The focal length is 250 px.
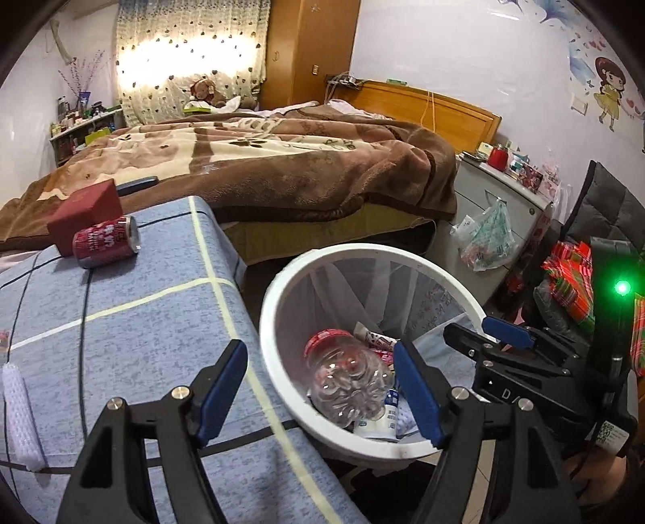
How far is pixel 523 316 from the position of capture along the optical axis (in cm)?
46.0

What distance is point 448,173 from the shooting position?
79.3 centimetres

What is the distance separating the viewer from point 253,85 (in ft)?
6.01

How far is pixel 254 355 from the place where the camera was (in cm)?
18.1

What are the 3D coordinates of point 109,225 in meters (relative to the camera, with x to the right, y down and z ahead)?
(-0.241, -0.061, 0.202)

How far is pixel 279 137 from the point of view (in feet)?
2.91

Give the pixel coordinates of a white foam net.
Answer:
(18,415)

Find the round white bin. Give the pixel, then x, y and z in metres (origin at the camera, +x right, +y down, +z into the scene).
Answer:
(282, 290), at (-0.034, 0.011, 0.229)

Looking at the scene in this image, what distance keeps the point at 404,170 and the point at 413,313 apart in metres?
0.59

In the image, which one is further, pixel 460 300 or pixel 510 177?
pixel 510 177

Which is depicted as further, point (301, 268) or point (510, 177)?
point (510, 177)

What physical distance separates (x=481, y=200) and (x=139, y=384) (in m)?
1.03

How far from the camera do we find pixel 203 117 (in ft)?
3.95

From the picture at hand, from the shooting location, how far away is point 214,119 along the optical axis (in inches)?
47.10

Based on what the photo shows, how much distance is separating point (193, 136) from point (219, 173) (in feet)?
1.70

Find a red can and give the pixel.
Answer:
[106, 241]

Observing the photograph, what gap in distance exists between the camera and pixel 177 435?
0.05 metres

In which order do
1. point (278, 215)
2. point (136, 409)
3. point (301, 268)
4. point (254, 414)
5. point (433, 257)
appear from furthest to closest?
point (433, 257)
point (278, 215)
point (301, 268)
point (254, 414)
point (136, 409)

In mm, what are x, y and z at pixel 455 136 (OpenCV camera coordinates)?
(711, -750, 1007)

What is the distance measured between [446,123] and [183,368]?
4.852 ft

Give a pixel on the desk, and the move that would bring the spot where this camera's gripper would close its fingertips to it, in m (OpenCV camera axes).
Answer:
(133,335), offset (-0.165, 0.015, 0.040)

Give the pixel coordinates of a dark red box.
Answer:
(86, 214)

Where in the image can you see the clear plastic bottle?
[348,377]
